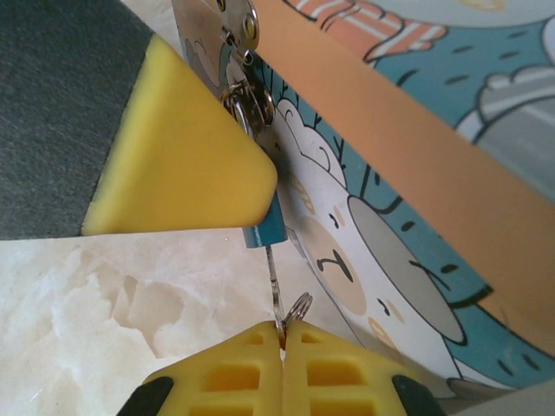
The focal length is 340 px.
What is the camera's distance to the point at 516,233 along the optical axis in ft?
0.12

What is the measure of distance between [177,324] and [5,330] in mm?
100

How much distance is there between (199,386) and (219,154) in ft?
0.14

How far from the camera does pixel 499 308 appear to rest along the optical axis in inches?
1.74

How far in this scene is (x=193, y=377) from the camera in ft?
0.21

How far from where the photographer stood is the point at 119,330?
0.514 ft

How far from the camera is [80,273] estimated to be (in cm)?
17.9

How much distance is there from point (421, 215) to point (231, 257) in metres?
0.12

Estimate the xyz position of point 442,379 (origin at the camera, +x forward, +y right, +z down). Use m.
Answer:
(0.065, 0.032, 0.032)

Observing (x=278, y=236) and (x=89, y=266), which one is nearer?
(x=278, y=236)

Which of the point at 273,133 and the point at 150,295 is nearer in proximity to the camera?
the point at 273,133

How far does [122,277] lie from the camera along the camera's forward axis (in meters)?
0.17

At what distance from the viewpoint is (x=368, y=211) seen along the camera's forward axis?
6.3 cm

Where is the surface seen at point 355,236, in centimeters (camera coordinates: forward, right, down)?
(7.1, 1.6, 0.5)

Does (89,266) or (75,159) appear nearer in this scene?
(75,159)

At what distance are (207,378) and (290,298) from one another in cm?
7.7

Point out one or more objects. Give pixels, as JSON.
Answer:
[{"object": "key", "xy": [274, 282]}, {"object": "small wire ring", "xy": [300, 304]}]

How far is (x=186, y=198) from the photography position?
0.07 m
